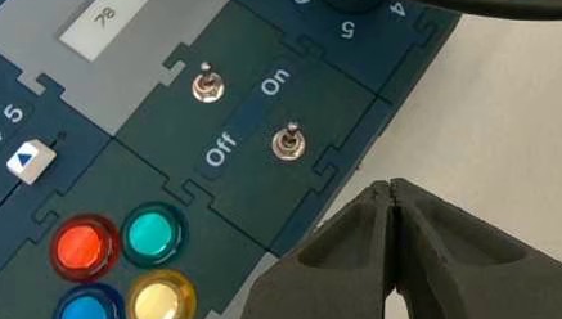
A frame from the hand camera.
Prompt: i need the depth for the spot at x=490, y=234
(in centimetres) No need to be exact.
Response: 10 centimetres

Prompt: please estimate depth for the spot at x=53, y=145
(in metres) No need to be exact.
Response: 0.30 metres

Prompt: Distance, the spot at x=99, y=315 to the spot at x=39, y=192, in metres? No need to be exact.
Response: 0.07 metres

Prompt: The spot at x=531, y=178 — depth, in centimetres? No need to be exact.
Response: 37 centimetres

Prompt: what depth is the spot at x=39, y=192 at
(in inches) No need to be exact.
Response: 12 inches

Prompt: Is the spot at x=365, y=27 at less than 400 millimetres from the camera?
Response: yes

